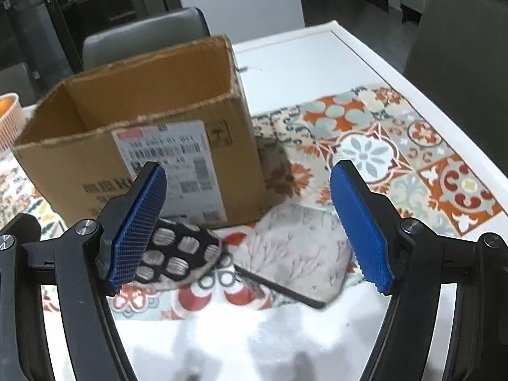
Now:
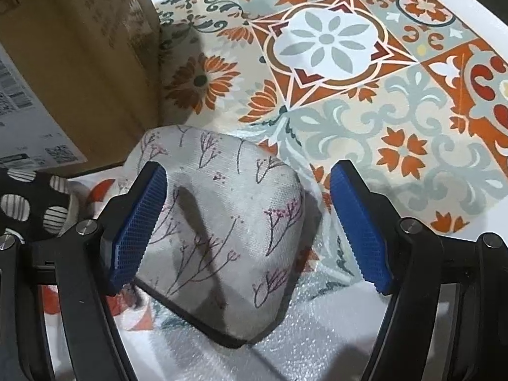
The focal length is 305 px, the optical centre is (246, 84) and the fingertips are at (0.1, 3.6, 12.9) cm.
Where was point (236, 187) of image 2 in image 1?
[321, 232]
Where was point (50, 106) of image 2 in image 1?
[222, 191]
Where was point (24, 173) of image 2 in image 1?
[193, 226]
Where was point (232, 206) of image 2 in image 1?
[319, 241]
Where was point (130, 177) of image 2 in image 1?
[263, 230]
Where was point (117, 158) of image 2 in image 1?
[245, 220]
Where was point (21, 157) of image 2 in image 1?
[181, 216]
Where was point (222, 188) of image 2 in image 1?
[314, 233]
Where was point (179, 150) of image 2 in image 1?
[292, 216]
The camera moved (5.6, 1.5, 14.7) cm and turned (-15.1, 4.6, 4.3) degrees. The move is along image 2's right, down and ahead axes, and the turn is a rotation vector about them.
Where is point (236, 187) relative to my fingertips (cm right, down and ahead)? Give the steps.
Same point in image 1: (321, 232)
Lens distortion: too large to triangulate
Depth ≈ 12.0 cm
Right of the camera = (x - centre x) · depth / focal length = (236 - 246) · 12.0 / 305 = -0.4 cm
Down from the camera = (y - centre y) · depth / focal length = (187 - 84) · 12.0 / 305 = 4.1 cm
Offset = (right, down, depth) - fingertips = (-0.4, 4.1, 12.0) - (0.1, 3.6, 12.9) = (-0.5, 0.5, -0.9) cm
Between the fingers? yes
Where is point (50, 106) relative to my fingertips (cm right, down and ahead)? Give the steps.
Same point in image 1: (222, 191)
Lens distortion: too large to triangulate
Depth ≈ 12.3 cm
Right of the camera ≈ -9.4 cm
Down from the camera ≈ 1.0 cm
Offset = (right, down, depth) - fingertips = (-9.4, 1.0, 12.3) - (0.1, 3.6, 12.9) = (-9.5, -2.6, -0.6) cm
Between the fingers? no
